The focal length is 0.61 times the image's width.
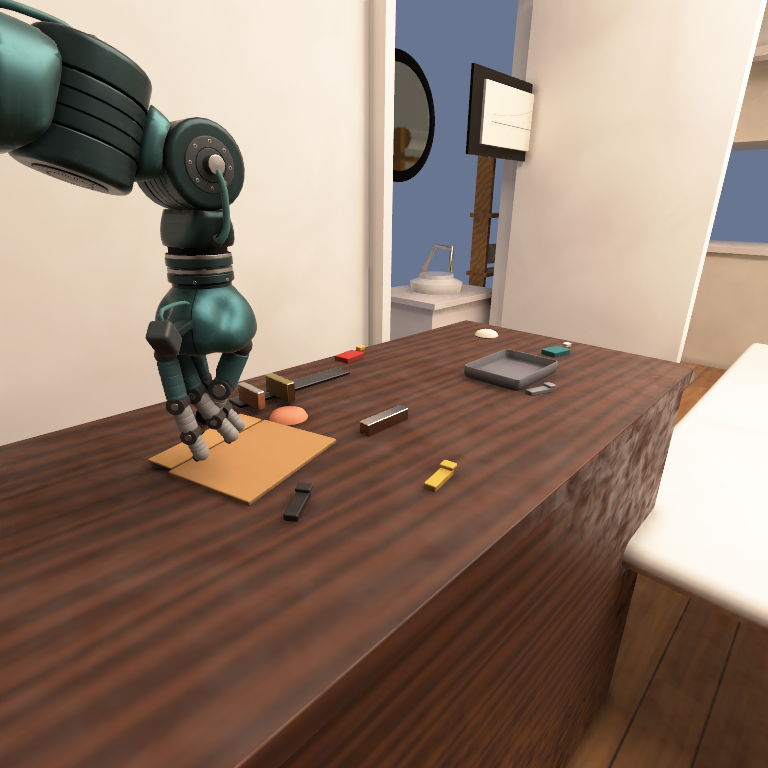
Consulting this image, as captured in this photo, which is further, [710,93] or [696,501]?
[710,93]

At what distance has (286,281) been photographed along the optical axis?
1.435m

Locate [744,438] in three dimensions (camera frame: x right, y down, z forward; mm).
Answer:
(1016, 154, 1356)

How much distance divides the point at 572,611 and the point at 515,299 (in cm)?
180.5

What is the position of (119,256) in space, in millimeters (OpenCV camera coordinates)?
(-602, -290, 1095)

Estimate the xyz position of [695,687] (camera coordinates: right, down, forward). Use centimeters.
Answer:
(81.0, 78.9, 125.0)

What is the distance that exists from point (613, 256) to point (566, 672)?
1674mm

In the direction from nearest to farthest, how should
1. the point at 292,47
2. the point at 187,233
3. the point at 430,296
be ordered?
the point at 187,233
the point at 292,47
the point at 430,296

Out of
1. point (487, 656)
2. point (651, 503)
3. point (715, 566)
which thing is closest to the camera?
point (487, 656)

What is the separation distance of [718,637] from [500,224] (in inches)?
72.54

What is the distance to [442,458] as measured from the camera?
58.3cm

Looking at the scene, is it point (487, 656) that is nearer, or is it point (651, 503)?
point (487, 656)

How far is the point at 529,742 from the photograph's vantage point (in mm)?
766

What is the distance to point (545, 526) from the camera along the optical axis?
0.558 meters

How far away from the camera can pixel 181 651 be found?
32.9 cm

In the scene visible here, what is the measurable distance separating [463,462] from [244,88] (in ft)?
3.716

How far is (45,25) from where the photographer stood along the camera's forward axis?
1.038 ft

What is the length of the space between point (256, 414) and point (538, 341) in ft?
2.222

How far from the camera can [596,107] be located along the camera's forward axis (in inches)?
74.80

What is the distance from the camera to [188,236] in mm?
413

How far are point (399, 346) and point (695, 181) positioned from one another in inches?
57.14

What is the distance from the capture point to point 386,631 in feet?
1.138

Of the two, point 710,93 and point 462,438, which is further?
point 710,93
